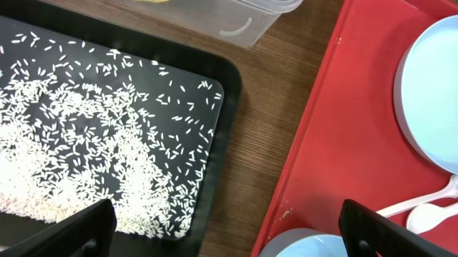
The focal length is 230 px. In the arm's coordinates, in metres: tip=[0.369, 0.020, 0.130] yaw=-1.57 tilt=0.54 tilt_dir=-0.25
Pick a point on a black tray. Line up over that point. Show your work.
Black tray: pixel (32, 11)
Spot straight below the gripper: (208, 172)
Offset right in the image ≈ -0.153 m
Offset up in the image ≈ 0.139 m
Image right, in the arm's axes = (cos(yaw), sin(yaw)) = (cos(-1.57), sin(-1.57)) = (0.001, -1.000)
Image up, in the arm's axes = (-sin(yaw), cos(yaw)) = (1.000, 0.001)
Move = offset right × image right + offset up × image up = -0.153 × (0.001, -1.000) + 0.139 × (1.000, 0.001) = (0.139, 0.153) m
Goal = tip + move = (0.369, 0.020) + (0.139, 0.153) = (0.508, 0.173) m
Distance to move = √(0.139² + 0.153²) = 0.207 m
Lined up already (within 0.02 m)? 0.207 ≥ 0.02, so no
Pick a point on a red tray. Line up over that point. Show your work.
Red tray: pixel (353, 160)
Spot straight below the gripper: (208, 172)
Offset right in the image ≈ 0.162 m
Offset up in the image ≈ 0.010 m
Image right, in the arm's axes = (cos(yaw), sin(yaw)) = (cos(-1.57), sin(-1.57)) = (0.001, -1.000)
Image up, in the arm's axes = (-sin(yaw), cos(yaw)) = (1.000, 0.001)
Move = offset right × image right + offset up × image up = 0.162 × (0.001, -1.000) + 0.010 × (1.000, 0.001) = (0.010, -0.162) m
Goal = tip + move = (0.369, 0.020) + (0.010, -0.162) = (0.379, -0.142) m
Distance to move = √(0.010² + (-0.162)²) = 0.162 m
Lined up already (within 0.02 m)? 0.162 ≥ 0.02, so no
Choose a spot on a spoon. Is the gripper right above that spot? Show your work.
Spoon: pixel (428, 214)
Spot straight below the gripper: (208, 172)
Offset right in the image ≈ 0.249 m
Offset up in the image ≈ -0.050 m
Image right, in the arm's axes = (cos(yaw), sin(yaw)) = (cos(-1.57), sin(-1.57)) = (0.001, -1.000)
Image up, in the arm's axes = (-sin(yaw), cos(yaw)) = (1.000, 0.001)
Move = offset right × image right + offset up × image up = 0.249 × (0.001, -1.000) + (-0.050) × (1.000, 0.001) = (-0.050, -0.249) m
Goal = tip + move = (0.369, 0.020) + (-0.050, -0.249) = (0.319, -0.229) m
Distance to move = √((-0.050)² + (-0.249)²) = 0.254 m
Lined up (within 0.02 m)? 0.254 ≥ 0.02, so no
